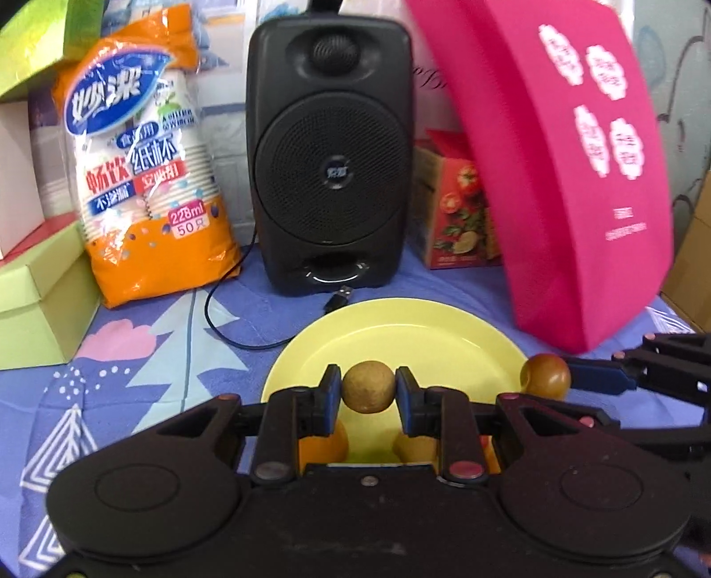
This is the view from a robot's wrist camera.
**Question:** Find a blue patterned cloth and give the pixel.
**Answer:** (146, 355)

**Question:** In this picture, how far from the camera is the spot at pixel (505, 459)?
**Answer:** Around 7.6 cm

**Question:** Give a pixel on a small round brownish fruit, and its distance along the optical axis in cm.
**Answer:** (369, 387), 13.4 cm

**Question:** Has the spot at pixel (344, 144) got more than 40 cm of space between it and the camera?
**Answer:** No

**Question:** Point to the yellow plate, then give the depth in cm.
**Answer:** (400, 328), 25.4 cm

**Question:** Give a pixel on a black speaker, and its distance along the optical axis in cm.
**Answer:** (331, 155), 22.0 cm

